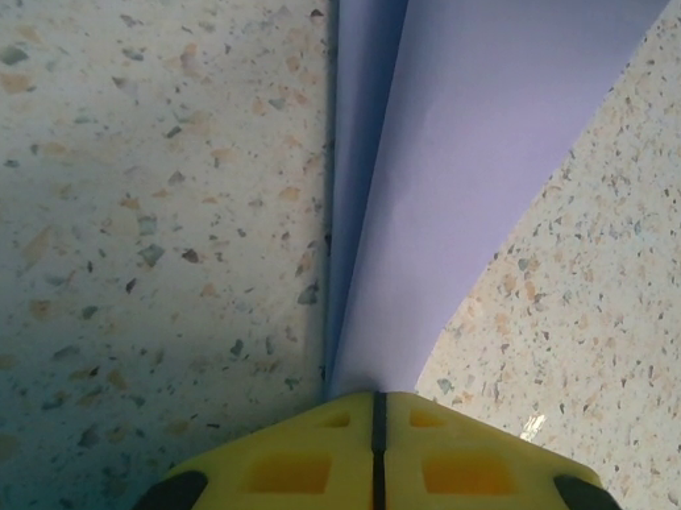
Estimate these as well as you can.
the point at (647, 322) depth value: 5.4 inches
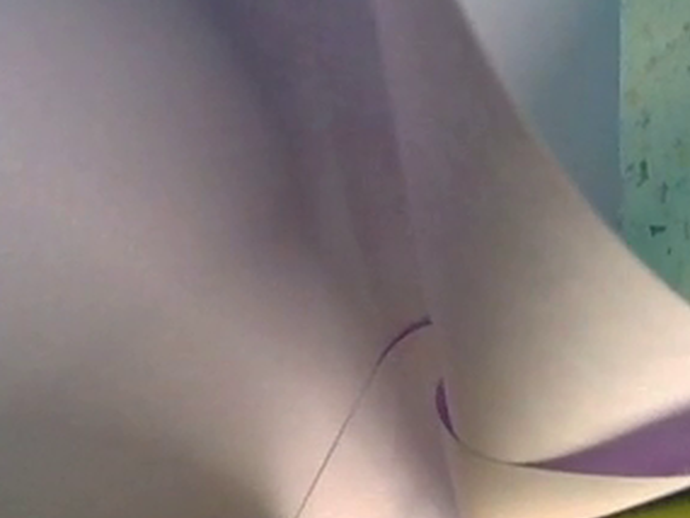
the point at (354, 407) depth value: 3.7 inches
